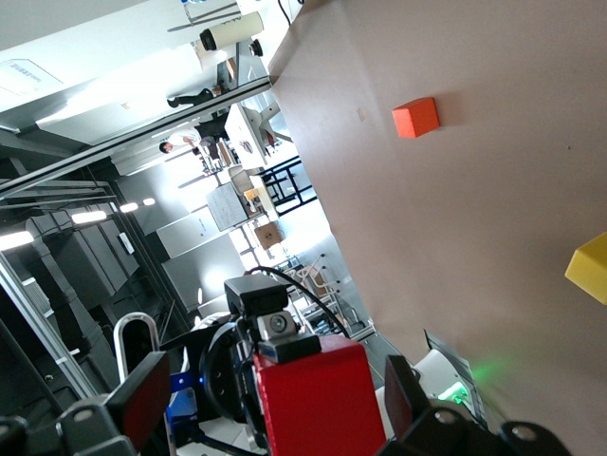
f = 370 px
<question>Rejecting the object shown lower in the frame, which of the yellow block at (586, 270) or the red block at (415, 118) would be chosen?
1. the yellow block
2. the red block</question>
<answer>2.</answer>
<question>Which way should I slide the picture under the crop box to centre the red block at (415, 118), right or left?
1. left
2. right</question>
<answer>1.</answer>
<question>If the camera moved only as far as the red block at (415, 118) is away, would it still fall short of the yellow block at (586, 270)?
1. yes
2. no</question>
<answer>2.</answer>
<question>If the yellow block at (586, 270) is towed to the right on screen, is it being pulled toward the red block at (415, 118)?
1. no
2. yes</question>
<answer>1.</answer>
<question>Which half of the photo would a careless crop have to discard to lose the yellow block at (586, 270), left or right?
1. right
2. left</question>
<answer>1.</answer>
